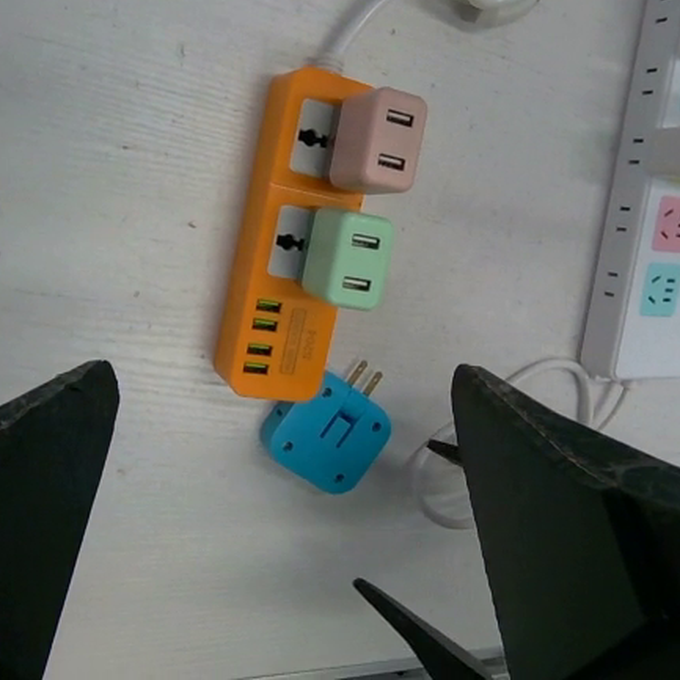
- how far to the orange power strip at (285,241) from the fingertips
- roughly 14.9 cm
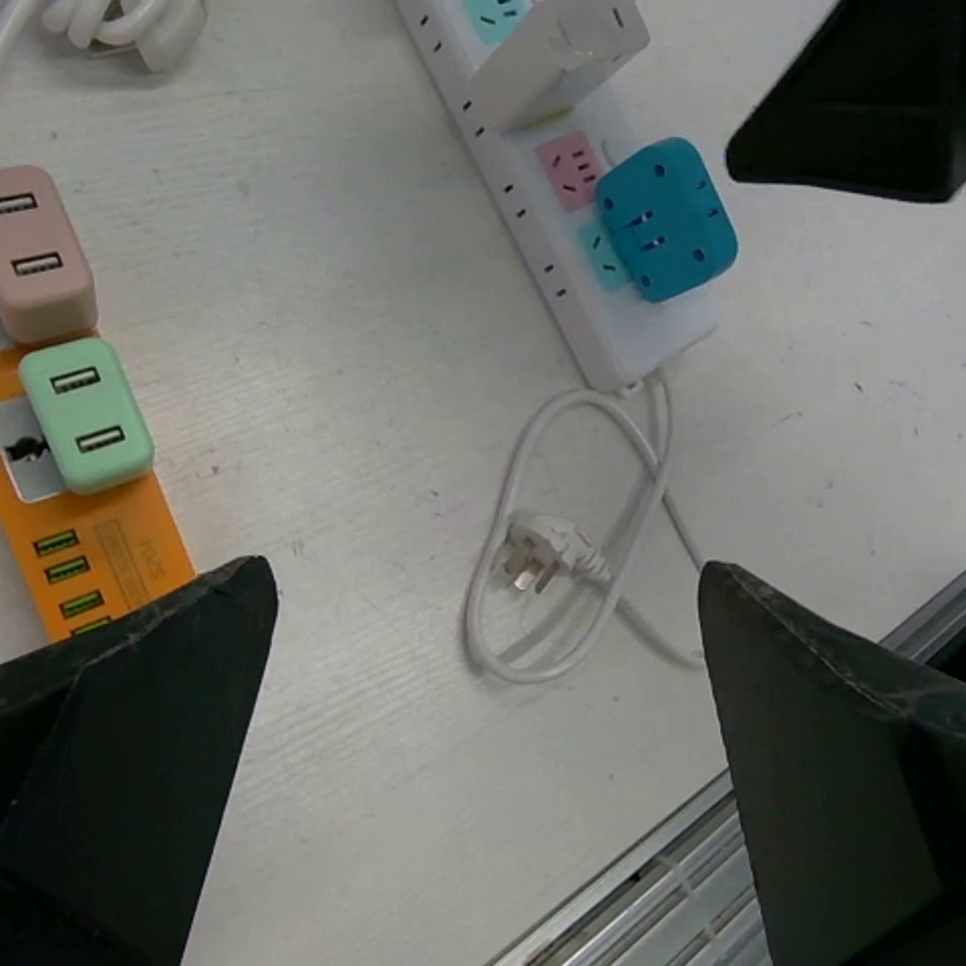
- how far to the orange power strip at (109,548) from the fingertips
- roughly 17.3 cm
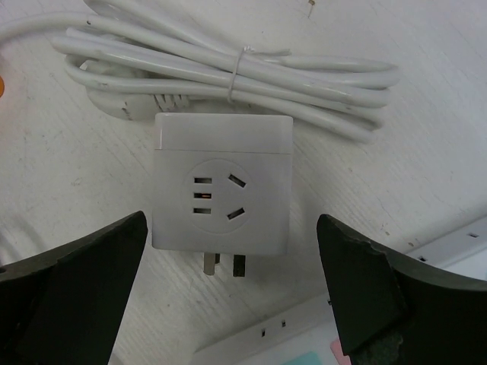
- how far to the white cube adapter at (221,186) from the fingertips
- roughly 3.2 cm
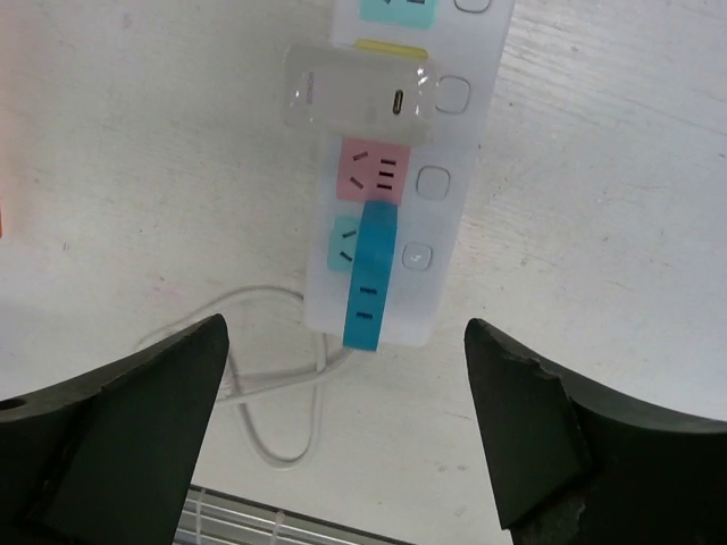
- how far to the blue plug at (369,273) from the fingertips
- roughly 4.4 cm
